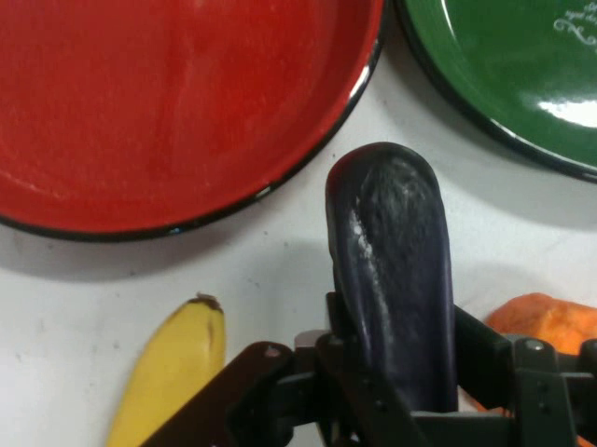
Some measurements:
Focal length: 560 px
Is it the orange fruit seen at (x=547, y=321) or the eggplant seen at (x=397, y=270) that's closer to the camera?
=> the eggplant
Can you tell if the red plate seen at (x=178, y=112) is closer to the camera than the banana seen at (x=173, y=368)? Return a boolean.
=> false
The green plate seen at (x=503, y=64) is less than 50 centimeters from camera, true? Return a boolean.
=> true
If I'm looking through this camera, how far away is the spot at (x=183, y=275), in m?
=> 0.262 meters
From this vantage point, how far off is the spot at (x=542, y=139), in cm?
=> 24.3 centimeters
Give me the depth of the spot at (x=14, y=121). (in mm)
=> 274 millimeters
